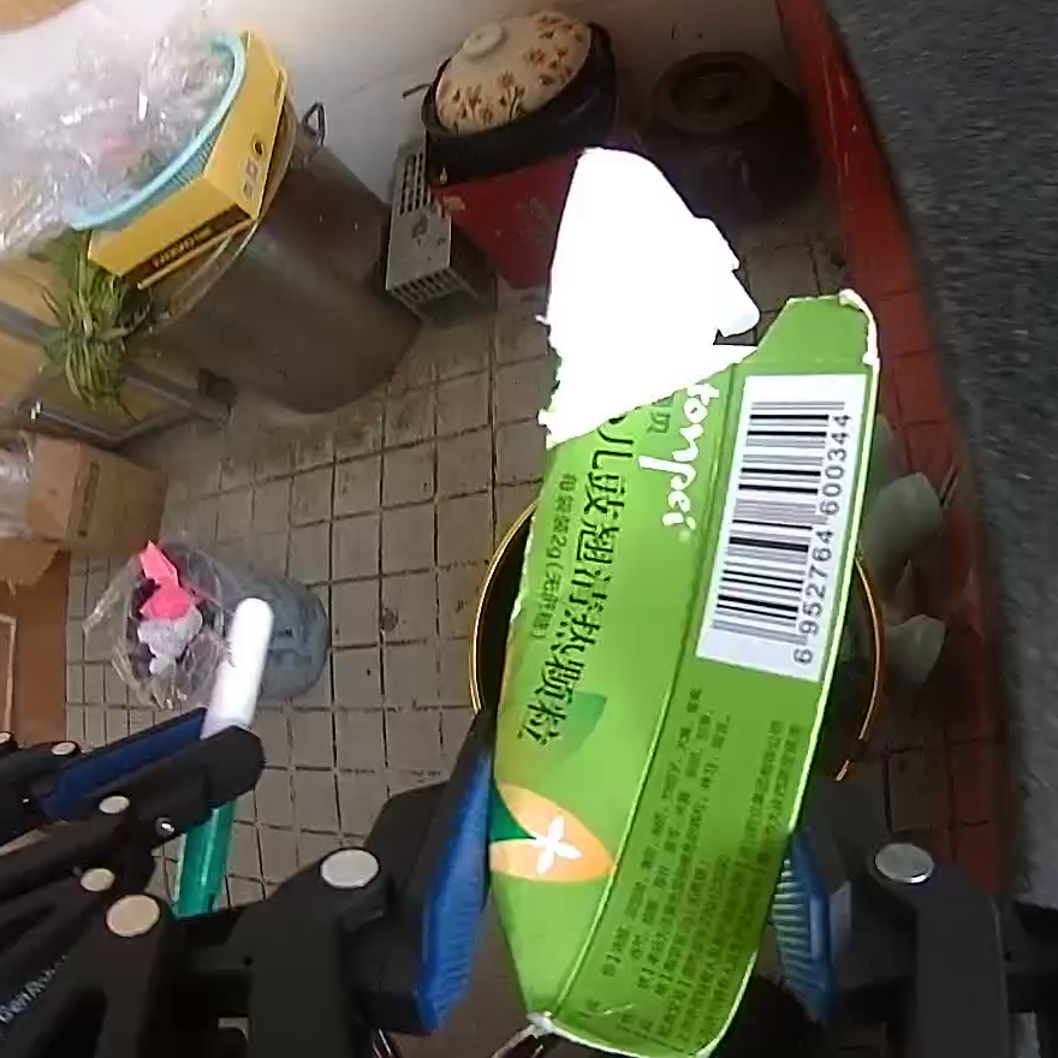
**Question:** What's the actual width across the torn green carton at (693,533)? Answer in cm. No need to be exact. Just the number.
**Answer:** 5

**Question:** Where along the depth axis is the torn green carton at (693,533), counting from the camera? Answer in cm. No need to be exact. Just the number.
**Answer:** 11

